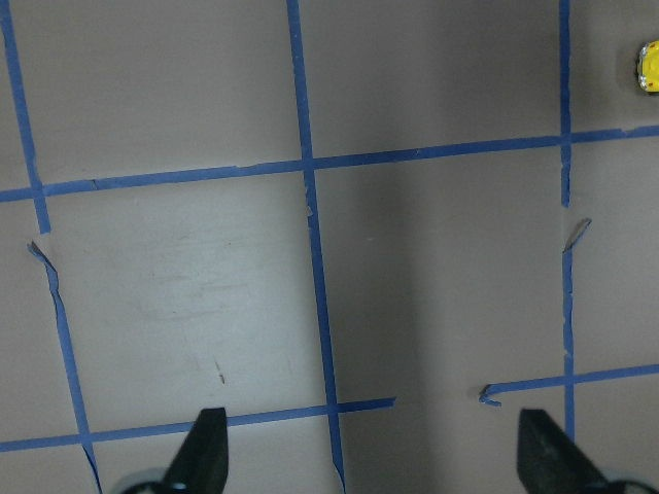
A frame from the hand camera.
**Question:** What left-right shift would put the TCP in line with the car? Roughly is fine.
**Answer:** Right 27 cm.

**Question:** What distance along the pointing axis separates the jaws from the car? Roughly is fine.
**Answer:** 29 cm.

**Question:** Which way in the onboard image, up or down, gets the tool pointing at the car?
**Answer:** Up.

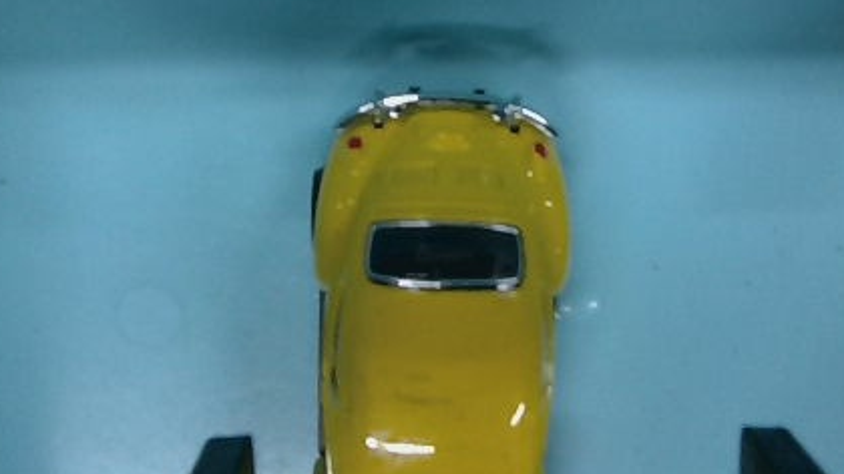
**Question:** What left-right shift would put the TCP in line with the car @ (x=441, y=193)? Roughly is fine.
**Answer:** Left 1 cm.

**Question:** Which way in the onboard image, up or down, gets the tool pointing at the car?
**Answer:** Up.

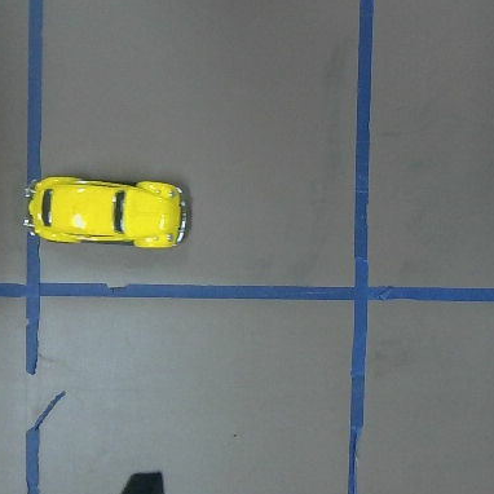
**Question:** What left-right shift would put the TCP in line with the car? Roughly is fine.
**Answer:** Left 17 cm.

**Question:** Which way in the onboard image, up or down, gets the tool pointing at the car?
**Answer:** Up.

